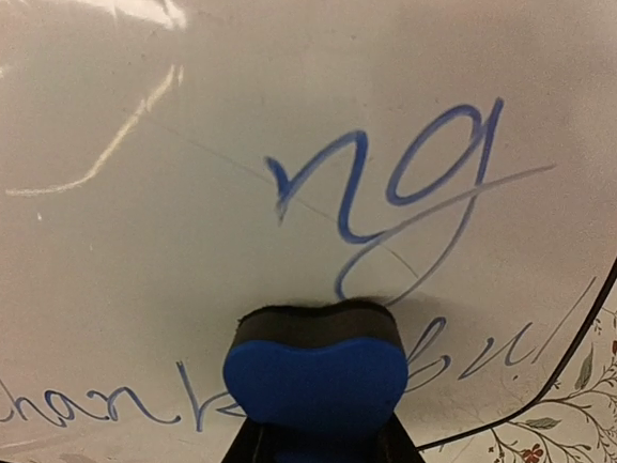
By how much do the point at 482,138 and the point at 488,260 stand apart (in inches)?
1.32

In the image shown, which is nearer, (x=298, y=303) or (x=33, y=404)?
(x=298, y=303)

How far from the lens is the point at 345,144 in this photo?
0.06 metres

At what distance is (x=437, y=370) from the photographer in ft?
0.36

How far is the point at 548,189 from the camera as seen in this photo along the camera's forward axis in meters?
0.07

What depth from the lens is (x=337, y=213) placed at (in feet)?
0.23

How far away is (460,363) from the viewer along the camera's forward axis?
110 mm

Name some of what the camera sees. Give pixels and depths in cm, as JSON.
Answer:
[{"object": "blue eraser", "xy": [315, 373], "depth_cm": 7.0}, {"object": "board", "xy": [241, 101], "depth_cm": 5.6}]

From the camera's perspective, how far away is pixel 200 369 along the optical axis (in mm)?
96

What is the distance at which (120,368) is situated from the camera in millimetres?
93

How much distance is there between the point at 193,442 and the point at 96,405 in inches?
1.63

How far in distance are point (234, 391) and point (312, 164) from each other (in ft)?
0.17

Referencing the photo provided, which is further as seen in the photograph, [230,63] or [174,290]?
[174,290]

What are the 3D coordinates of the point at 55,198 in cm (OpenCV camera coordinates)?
(-5.1, -0.7, 6.1)

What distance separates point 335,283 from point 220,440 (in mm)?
92

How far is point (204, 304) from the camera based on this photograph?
81 mm

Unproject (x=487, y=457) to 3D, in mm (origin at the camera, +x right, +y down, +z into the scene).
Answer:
(108, 139, 175)

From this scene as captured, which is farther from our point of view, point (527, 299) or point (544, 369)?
point (544, 369)
